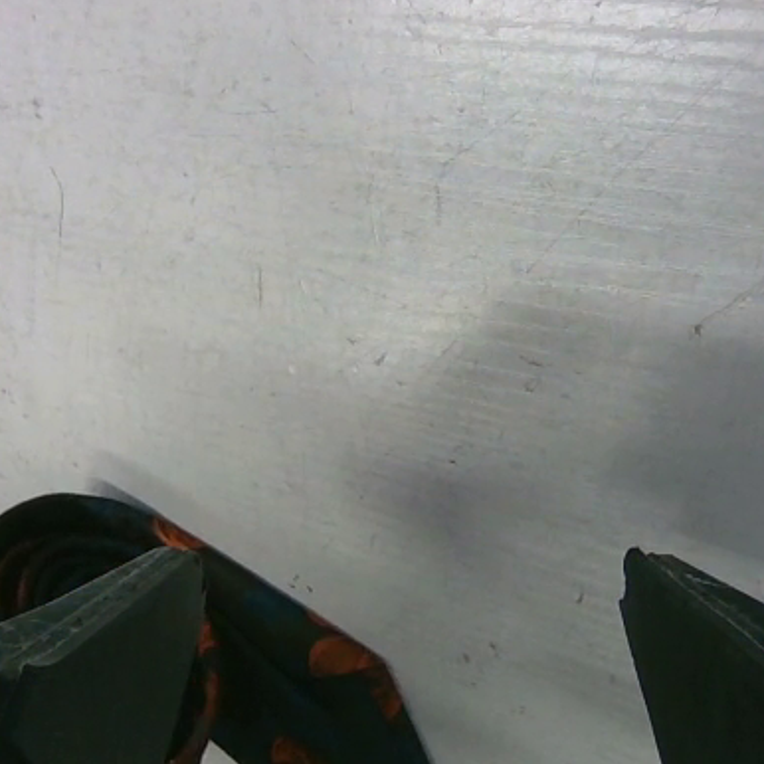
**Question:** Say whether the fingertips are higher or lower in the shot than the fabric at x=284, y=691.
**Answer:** higher

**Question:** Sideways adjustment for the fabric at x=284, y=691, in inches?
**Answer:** 1.4 in to the left

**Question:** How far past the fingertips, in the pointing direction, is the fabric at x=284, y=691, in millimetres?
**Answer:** 6 mm

